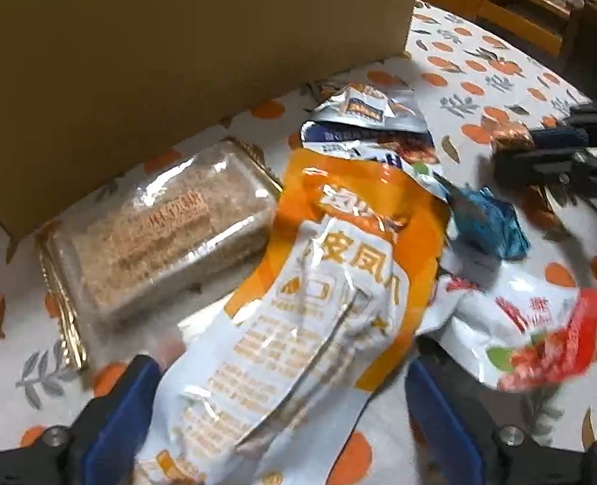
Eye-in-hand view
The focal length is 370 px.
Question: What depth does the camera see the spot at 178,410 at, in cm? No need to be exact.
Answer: 9

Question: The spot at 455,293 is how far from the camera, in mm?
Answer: 119

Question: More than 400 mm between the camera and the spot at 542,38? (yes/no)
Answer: Yes

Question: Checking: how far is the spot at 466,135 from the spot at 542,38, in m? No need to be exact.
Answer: 1.17

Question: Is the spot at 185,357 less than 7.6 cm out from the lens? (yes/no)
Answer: No

